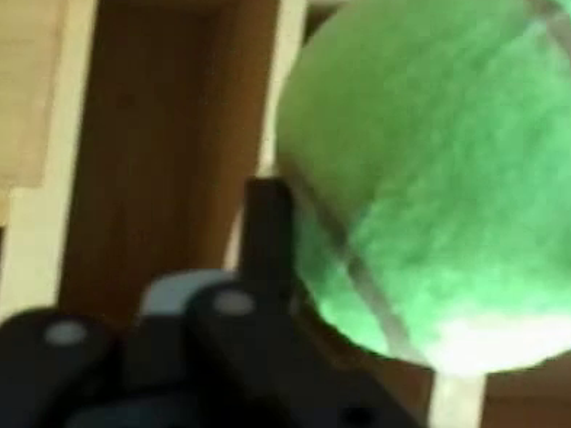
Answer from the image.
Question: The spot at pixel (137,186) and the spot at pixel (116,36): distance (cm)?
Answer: about 6.6 cm

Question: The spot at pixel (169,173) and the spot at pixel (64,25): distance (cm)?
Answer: about 16.1 cm

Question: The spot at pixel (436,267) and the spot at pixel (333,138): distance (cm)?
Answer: about 2.4 cm

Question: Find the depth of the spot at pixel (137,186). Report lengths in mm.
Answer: about 465 mm

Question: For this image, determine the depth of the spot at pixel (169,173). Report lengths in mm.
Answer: about 467 mm

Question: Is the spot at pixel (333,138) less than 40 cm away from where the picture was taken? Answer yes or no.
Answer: yes

